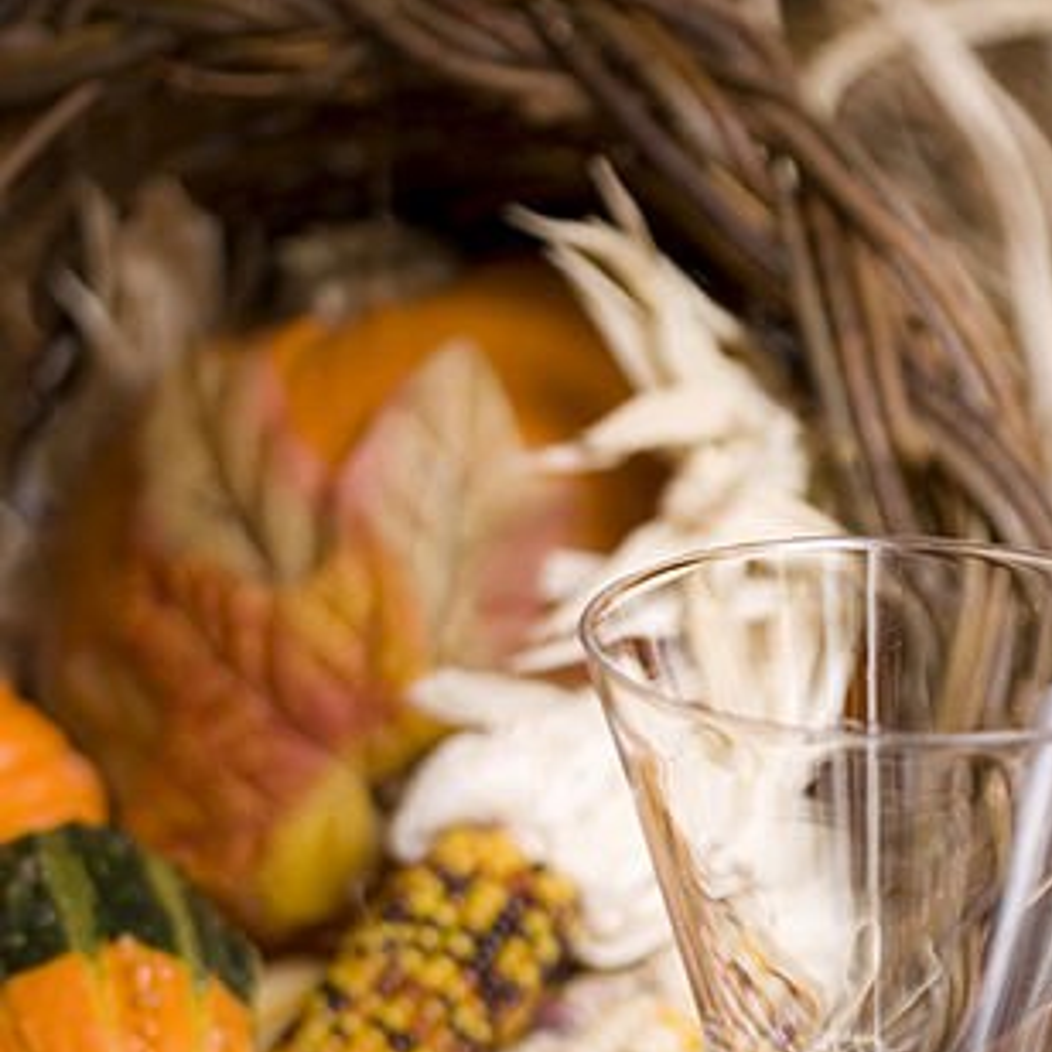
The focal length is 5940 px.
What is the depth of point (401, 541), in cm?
109.5
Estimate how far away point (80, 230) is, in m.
1.129
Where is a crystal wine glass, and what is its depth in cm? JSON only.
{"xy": [889, 968], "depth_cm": 77.7}
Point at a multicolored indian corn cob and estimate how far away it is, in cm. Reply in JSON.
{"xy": [391, 1046], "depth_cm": 99.9}
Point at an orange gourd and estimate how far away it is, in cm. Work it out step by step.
Position in the image: (322, 568)
Edges: (134, 835), (548, 268)
Size in the image = sqrt((548 - 134)**2 + (835 - 268)**2) = 702 px
True size ~ 13.0 cm
Distance from the camera = focal length * true size / size in the image = 5940 * 13.0 / 702 = 110.0 cm
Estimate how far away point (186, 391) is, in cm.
111.5
